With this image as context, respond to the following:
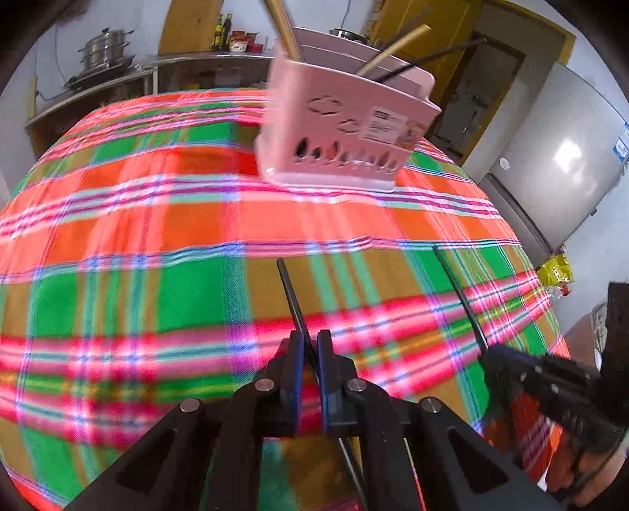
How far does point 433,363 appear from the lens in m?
0.141

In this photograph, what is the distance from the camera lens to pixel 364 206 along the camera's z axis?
21.1 centimetres

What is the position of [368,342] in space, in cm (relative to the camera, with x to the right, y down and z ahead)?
(3.5, 4.1, 14.0)

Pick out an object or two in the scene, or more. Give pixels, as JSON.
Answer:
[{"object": "fridge", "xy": [558, 157]}]

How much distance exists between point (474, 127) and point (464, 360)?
4246 millimetres

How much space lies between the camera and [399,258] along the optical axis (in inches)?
7.32

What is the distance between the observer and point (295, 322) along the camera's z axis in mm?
135

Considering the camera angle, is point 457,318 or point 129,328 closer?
point 129,328

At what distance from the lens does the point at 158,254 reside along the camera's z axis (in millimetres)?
133

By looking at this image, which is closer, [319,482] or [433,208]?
[319,482]

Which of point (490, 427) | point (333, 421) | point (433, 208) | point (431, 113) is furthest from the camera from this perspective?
point (433, 208)

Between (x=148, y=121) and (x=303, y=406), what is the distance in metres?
0.359

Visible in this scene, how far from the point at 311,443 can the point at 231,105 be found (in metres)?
0.385

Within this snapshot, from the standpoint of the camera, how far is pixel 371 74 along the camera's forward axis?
0.161 metres

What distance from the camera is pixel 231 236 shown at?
0.509 ft

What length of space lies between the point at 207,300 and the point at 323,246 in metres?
0.087

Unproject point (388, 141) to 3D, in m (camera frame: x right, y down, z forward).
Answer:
(0.070, -0.122, 0.189)

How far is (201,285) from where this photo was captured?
0.132 m
